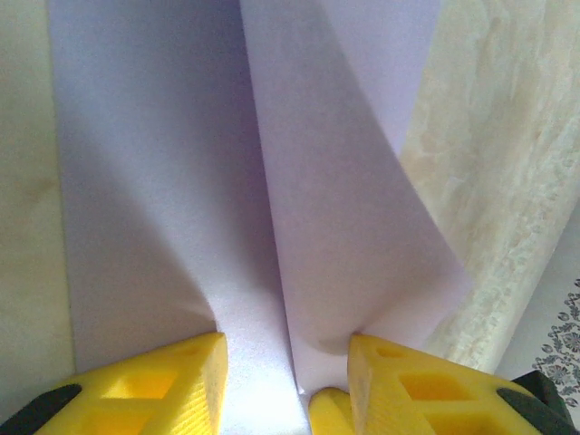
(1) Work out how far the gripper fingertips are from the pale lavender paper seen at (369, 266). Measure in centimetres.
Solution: The distance separating the pale lavender paper seen at (369, 266) from the fingertips is 3.2 centimetres.
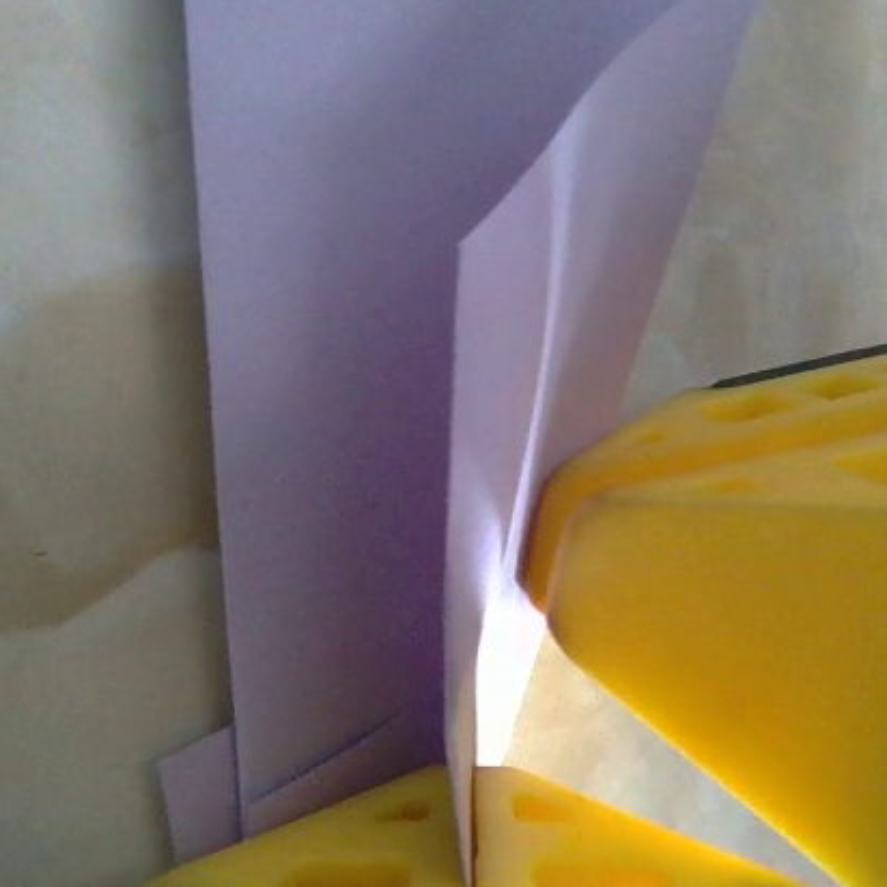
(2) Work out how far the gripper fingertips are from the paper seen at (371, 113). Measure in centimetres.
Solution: The distance separating the paper seen at (371, 113) from the fingertips is 7.4 centimetres.
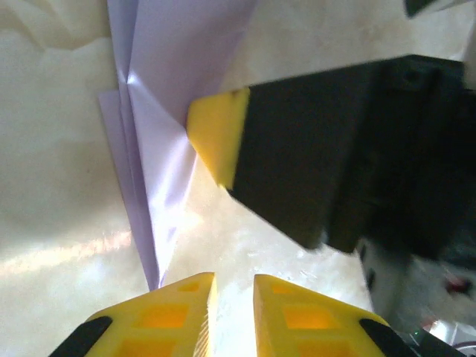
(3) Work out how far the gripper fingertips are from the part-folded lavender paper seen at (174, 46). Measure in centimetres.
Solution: The distance separating the part-folded lavender paper seen at (174, 46) from the fingertips is 9.0 centimetres.
